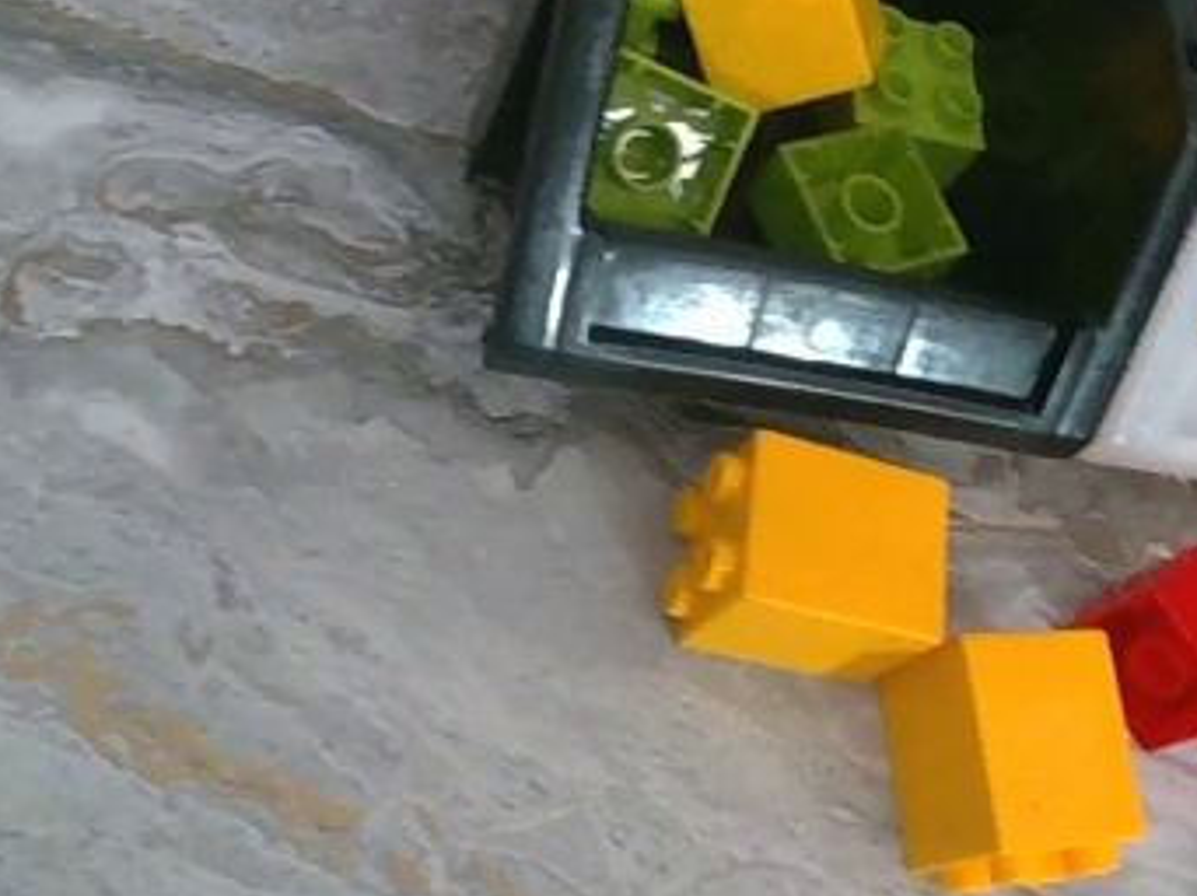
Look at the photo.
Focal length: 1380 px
> the yellow-orange lego located at (x=817, y=547) how wide
50 mm
> What is the depth value of the yellow-orange lego located at (x=817, y=547)?
236 mm
> From the camera, how far is the green lego located at (x=855, y=197)?
284 mm
